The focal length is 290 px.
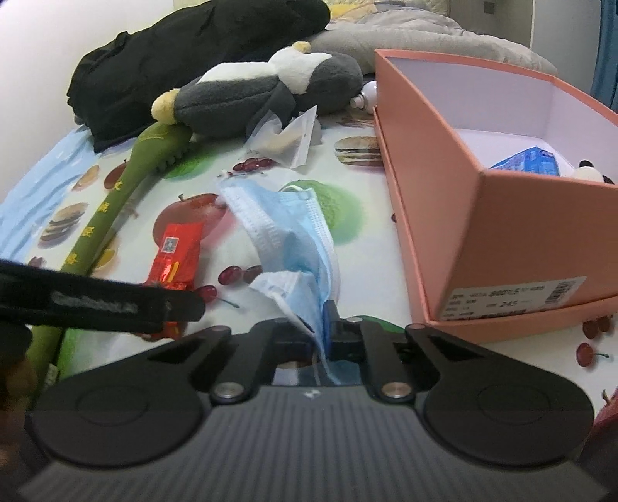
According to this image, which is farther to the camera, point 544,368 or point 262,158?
point 262,158

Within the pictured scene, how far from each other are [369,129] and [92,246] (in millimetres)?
387

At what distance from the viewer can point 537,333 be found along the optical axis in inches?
5.77

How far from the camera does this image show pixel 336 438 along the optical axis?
0.04 metres

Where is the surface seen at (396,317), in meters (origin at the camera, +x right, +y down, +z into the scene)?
(0.054, 0.052, 0.179)

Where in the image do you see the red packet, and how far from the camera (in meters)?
(176, 251), 0.204 meters

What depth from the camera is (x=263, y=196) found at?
15.4 cm

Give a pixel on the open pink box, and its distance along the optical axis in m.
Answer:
[444,193], 0.115 m

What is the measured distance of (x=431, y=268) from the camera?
0.14m

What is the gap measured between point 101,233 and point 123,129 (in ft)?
1.22

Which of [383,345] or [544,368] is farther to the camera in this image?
[544,368]

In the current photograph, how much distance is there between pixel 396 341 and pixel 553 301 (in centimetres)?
11.7

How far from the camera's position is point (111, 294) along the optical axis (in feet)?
0.30

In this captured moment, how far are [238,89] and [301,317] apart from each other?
335 mm

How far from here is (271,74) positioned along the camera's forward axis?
364 mm

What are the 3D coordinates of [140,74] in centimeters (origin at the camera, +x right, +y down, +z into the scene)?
(-36.1, -34.1, 44.3)

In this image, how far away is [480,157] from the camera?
314 millimetres

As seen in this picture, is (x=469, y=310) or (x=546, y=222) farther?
(x=469, y=310)

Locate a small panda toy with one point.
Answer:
(589, 174)

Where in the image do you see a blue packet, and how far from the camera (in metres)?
(529, 160), 0.171 metres

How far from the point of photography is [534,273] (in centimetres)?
10.5

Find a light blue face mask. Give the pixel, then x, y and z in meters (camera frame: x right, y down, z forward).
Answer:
[294,232], at (-0.010, -0.003, 0.146)
